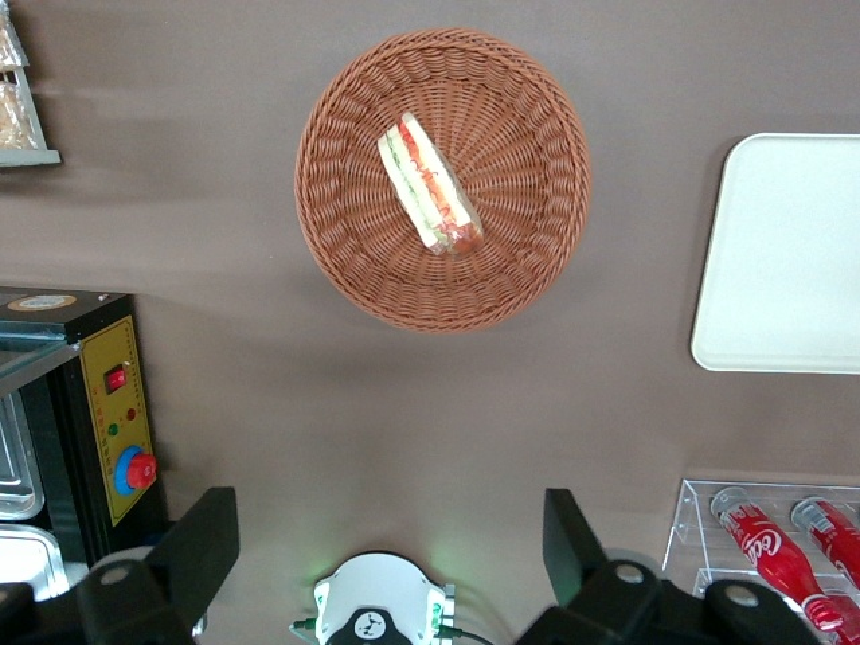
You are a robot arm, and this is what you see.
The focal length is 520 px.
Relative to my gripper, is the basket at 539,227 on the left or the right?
For the basket at 539,227, it's right.
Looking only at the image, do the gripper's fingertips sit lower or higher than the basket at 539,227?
The gripper's fingertips are lower in the image.
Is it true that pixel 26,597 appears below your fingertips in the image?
Yes.
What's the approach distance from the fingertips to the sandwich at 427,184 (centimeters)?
Roughly 33.6cm ahead of the tips.
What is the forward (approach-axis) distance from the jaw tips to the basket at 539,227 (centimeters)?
It's 41.3cm.
